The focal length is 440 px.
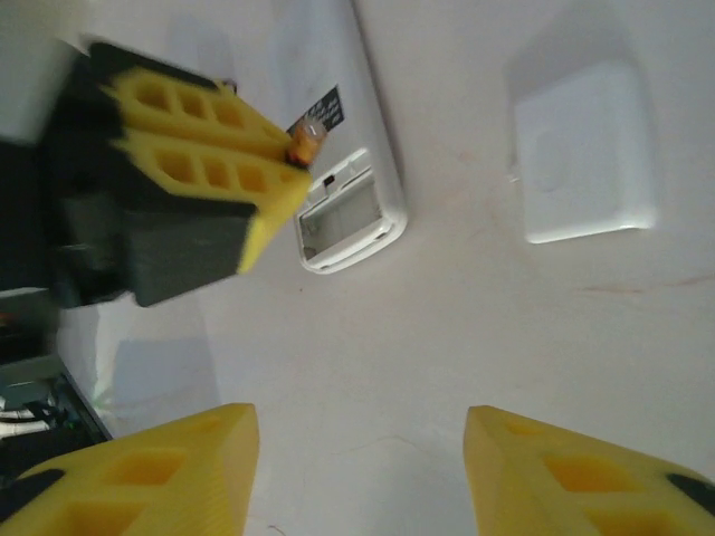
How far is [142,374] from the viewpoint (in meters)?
0.344

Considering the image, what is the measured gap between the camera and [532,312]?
13.7 cm

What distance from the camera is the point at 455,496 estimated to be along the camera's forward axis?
0.495 ft

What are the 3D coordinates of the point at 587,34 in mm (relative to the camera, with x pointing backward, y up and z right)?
(-131, 70, 70)

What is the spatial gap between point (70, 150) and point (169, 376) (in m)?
0.242

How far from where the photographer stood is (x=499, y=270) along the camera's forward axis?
0.145m

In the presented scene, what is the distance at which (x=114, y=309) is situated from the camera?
1.306 feet

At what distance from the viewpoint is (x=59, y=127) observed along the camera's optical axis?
0.108 metres

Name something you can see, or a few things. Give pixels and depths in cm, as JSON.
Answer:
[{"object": "remote control", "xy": [360, 145], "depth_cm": 16.9}, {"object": "loose white rectangular cover", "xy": [582, 156], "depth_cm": 12.4}]

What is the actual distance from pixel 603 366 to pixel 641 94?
0.076 metres

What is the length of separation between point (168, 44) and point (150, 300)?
0.295 metres

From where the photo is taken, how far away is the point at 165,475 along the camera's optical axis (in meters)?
0.071

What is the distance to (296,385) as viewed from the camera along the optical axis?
0.213m

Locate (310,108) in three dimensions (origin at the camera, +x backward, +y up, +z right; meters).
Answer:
(-0.190, 0.069, -0.020)

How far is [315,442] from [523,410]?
0.102 meters

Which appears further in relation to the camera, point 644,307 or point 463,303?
point 463,303

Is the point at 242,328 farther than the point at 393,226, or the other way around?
the point at 242,328

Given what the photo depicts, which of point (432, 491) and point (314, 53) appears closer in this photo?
point (432, 491)
